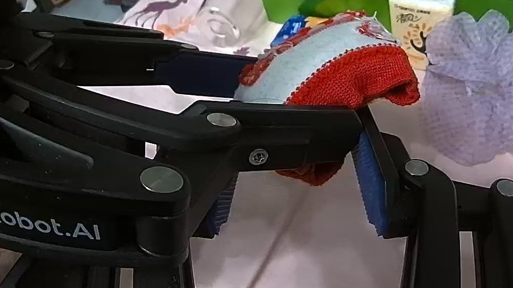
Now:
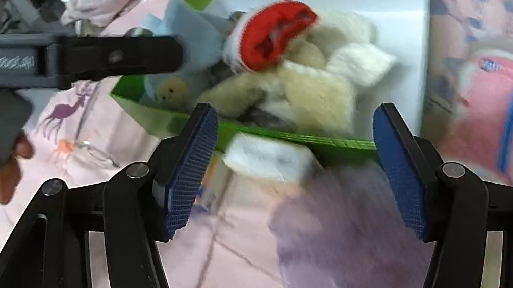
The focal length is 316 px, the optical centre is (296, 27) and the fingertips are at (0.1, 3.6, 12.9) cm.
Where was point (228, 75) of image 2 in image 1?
out of view
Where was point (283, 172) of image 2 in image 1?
[439, 4]
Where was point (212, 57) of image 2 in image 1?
out of view
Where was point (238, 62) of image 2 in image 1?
out of view
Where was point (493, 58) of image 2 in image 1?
out of view
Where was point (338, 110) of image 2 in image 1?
out of view
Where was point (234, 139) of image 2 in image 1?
out of view
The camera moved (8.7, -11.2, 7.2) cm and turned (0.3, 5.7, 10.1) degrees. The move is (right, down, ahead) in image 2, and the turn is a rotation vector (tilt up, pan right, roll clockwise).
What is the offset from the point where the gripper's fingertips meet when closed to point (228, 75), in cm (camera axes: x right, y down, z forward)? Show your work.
In image 1: out of view, so can't triangulate
Depth: about 27.2 cm
Right of the camera: about -6.0 cm
Down from the camera: about 4.2 cm
From the fingertips = (right, down, depth) - fingertips = (-6.0, 4.2, 27.2) - (0.1, 3.6, 12.9) = (-6.1, 0.6, 14.3) cm
Is that point where the fingertips would close? no
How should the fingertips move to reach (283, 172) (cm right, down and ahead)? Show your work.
In image 1: (439, 4)
Lens distortion: too large to triangulate
Depth: about 15.7 cm
Right of the camera: about -0.7 cm
Down from the camera: about 7.8 cm
From the fingertips = (right, down, depth) - fingertips = (-0.7, 7.8, 15.7) - (0.1, 3.6, 12.9) = (-0.8, 4.2, 2.8) cm
Is that point where the fingertips would close? no
